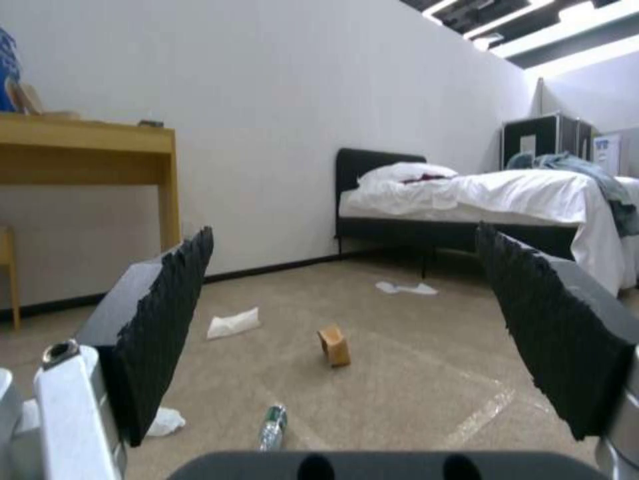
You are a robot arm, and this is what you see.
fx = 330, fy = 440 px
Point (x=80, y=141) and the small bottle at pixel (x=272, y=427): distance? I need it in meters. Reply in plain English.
Straight-line distance, point (x=80, y=141) to the small bottle at pixel (x=272, y=427): 1.53 m.

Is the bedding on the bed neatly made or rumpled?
Rumpled and hanging down

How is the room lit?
The room is lit by bright overhead strip lights.

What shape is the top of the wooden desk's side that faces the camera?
Rectangular

